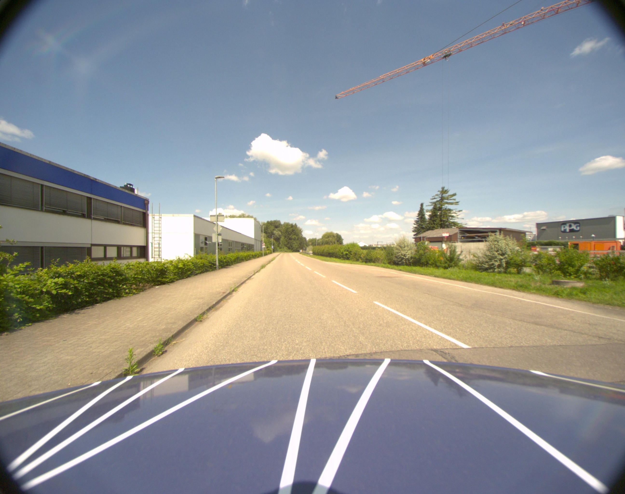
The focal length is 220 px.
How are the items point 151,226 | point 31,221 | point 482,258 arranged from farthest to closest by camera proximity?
1. point 151,226
2. point 482,258
3. point 31,221

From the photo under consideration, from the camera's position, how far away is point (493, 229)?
33.4 m

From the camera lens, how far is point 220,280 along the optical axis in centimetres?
1109

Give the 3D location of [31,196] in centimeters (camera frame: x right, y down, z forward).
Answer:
(-1266, -236, 983)

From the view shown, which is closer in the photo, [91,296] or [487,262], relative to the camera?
[91,296]

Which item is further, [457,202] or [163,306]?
[457,202]

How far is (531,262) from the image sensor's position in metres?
12.3

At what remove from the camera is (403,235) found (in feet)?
66.6

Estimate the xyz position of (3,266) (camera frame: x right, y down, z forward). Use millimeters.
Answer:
(-5739, 312, 4061)

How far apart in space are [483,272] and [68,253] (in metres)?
23.9

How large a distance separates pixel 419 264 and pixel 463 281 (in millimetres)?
8364

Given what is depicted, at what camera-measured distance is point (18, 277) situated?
4286 mm

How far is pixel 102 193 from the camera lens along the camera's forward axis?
44.1 ft

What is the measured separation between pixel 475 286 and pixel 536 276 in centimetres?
360

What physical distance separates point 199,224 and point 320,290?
1534cm

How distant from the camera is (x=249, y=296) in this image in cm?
813

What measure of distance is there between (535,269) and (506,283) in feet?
13.6

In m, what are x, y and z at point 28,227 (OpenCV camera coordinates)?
(-12.48, -0.96, 9.59)

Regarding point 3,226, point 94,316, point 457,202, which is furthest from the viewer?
point 457,202

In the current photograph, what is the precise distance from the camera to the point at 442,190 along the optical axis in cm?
6417

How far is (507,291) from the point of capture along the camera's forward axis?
347 inches

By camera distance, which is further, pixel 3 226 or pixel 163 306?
pixel 3 226

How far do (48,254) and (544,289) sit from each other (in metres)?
21.4
